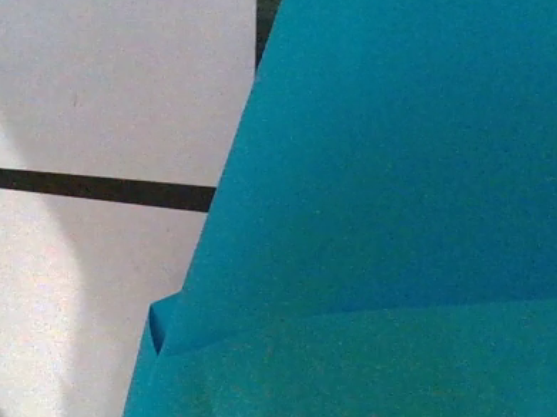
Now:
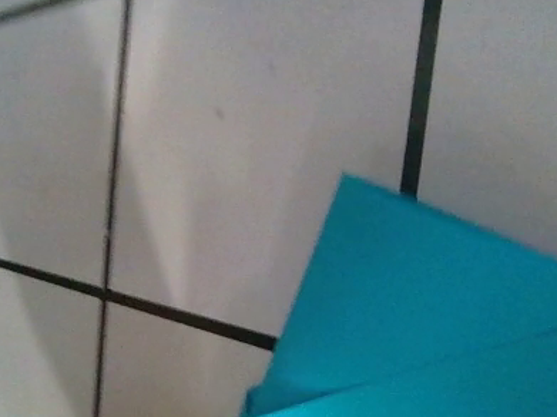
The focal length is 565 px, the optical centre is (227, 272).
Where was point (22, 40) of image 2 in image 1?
out of view
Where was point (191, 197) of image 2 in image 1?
out of view
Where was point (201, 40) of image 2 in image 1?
out of view
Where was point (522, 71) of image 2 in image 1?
out of view
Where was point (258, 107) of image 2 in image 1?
out of view
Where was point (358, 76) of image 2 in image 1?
out of view
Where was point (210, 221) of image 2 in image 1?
[2, 21]
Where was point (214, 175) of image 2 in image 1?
out of view
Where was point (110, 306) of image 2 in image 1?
out of view
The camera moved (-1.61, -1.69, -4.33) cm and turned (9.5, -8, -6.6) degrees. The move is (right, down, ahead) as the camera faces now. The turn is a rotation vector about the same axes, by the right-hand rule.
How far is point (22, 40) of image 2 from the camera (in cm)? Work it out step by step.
In image 1: out of view, so can't triangulate
Depth by eye ≈ 21.8 cm
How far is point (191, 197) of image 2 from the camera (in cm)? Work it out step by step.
In image 1: out of view, so can't triangulate
Depth by eye ≈ 15.7 cm
